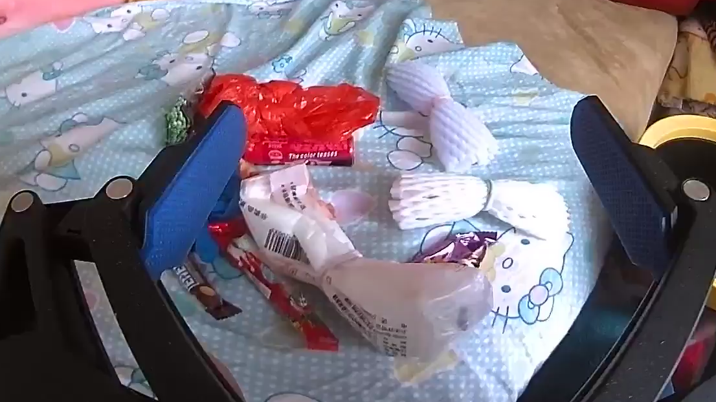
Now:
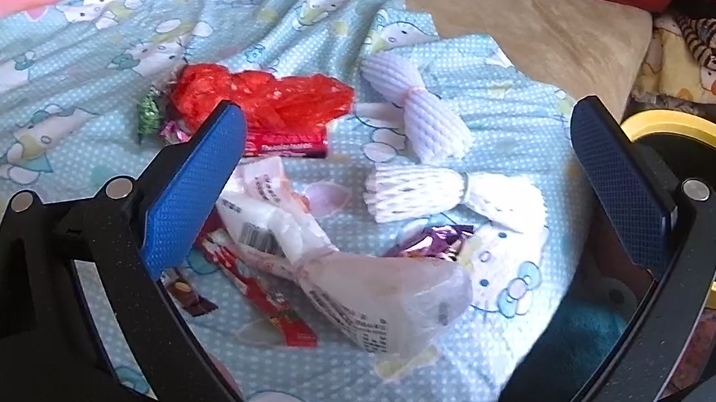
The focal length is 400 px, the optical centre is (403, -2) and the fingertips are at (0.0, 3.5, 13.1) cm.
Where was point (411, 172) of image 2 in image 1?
[436, 179]
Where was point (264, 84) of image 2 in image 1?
[290, 94]
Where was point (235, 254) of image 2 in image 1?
[260, 260]
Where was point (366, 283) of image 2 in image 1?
[387, 288]
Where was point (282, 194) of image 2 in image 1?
[307, 201]
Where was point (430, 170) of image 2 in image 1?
[455, 178]
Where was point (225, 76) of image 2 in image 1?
[252, 86]
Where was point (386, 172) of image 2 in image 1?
[411, 180]
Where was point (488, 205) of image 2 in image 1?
[511, 212]
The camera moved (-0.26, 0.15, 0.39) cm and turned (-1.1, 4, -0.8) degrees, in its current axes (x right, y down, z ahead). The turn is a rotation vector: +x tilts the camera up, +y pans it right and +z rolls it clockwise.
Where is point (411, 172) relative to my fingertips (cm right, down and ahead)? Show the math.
Match in image 1: (436, 179)
Lens distortion: small
With the camera's turn undone = (436, 179) rotated by (1.1, -4, 0.8) degrees = (405, 170)
Shift in x = 405 - 411 = -6 px, too small to triangulate
Depth ≈ 26.2 cm
Right of the camera ≈ 0.5 cm
Down from the camera ≈ 12.2 cm
Offset = (right, down, depth) - fingertips = (0.5, 12.2, 26.2) - (0.0, 3.5, 13.1) = (0.5, 8.7, 13.1) cm
Between the fingers? no
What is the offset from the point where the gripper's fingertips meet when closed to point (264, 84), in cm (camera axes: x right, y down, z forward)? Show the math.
Match in image 1: (290, 94)
Lens distortion: small
With the camera's turn undone = (290, 94) rotated by (1.1, -4, 0.8) degrees = (258, 86)
Shift in x = 258 - 264 = -6 px, too small to triangulate
Depth ≈ 28.8 cm
Right of the camera ≈ -10.7 cm
Down from the camera ≈ 6.6 cm
Offset = (right, down, depth) - fingertips = (-10.7, 6.6, 28.8) - (0.0, 3.5, 13.1) = (-10.7, 3.1, 15.7) cm
Between the fingers? no
